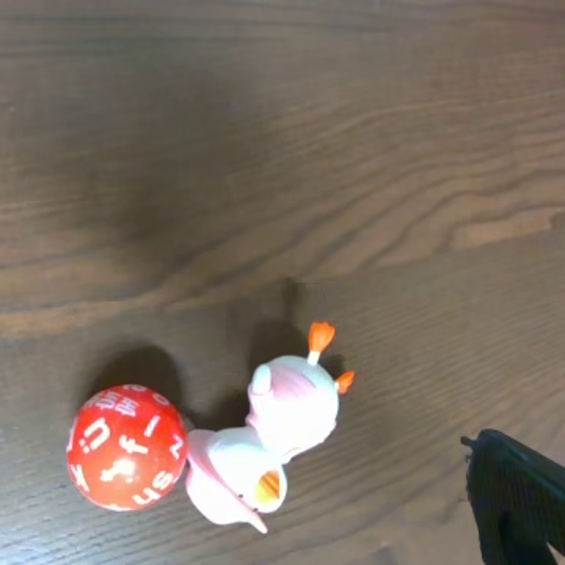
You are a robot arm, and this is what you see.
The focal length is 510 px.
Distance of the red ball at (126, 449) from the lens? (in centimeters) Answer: about 24.6 cm
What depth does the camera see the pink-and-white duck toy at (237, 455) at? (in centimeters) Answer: about 27.6 cm
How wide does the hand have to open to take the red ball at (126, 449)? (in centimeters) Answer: about 6.0 cm
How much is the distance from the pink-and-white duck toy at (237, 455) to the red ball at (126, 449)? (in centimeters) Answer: about 6.4 cm
